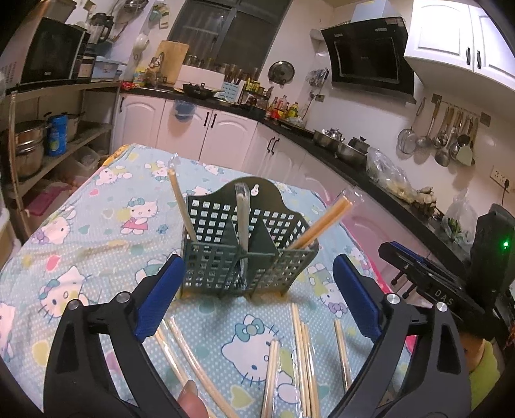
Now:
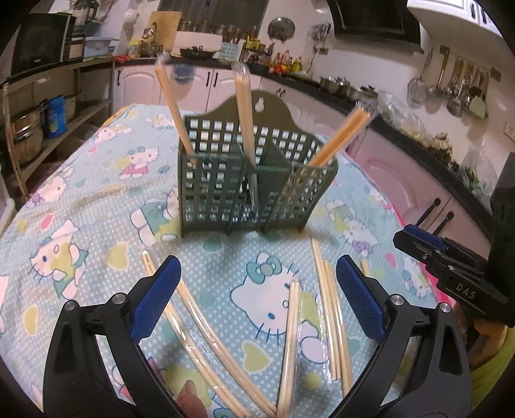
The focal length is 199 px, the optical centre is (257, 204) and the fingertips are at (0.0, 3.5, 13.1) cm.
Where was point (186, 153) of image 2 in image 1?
[190, 239]
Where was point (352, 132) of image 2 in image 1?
[335, 218]
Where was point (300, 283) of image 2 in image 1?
[279, 341]
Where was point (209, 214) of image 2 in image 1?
[205, 283]
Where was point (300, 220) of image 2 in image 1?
[283, 287]
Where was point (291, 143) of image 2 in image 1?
[279, 221]
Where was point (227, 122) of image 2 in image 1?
[224, 205]
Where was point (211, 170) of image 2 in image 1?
[210, 254]
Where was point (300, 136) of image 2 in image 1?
[288, 216]
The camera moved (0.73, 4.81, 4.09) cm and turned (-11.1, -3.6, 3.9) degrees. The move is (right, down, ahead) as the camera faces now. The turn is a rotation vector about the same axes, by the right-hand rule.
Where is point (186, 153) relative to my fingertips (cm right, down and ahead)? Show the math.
Match in image 1: (190, 239)
Lens distortion: too large to triangulate
Depth by eye: about 16.2 cm
Right of the camera: about -6.2 cm
Down from the camera: about -4.5 cm
Offset = (right, down, depth) - fingertips = (-6.2, -4.5, 16.2) - (0.0, 3.5, 13.1) = (-6.2, -8.0, 3.1) cm
Is that point where the fingertips would close? no
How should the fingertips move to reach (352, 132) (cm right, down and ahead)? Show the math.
Match in image 1: (335, 218)
Lens distortion: too large to triangulate
Depth by eye: about 19.6 cm
Right of the camera: about 10.9 cm
Down from the camera: about -8.2 cm
Offset = (right, down, depth) - fingertips = (10.9, -8.2, 19.6) - (0.0, 3.5, 13.1) = (10.9, -11.7, 6.5) cm
Is that point where the fingertips would close? no
